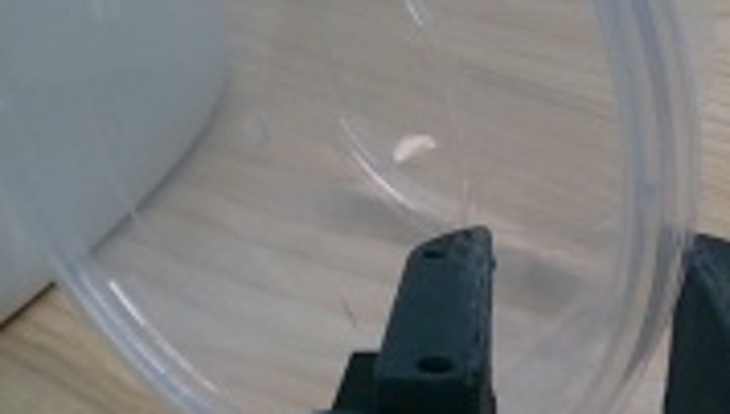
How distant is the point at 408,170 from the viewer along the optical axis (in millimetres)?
205

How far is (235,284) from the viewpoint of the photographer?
0.189 meters

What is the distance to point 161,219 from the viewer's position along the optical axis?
20.7 centimetres

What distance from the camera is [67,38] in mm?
180

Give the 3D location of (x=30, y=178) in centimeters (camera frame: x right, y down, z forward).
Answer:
(-6.2, -0.5, 18.1)

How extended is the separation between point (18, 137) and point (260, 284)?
0.052 meters

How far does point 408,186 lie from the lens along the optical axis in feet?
0.665

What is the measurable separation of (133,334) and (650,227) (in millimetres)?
119

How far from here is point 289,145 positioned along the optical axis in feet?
0.714

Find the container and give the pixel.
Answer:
(321, 96)

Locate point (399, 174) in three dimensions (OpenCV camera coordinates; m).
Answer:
(0.009, -0.007, 0.205)

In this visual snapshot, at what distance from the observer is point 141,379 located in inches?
6.87

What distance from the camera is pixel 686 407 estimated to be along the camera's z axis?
0.298 feet

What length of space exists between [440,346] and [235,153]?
14.7 cm
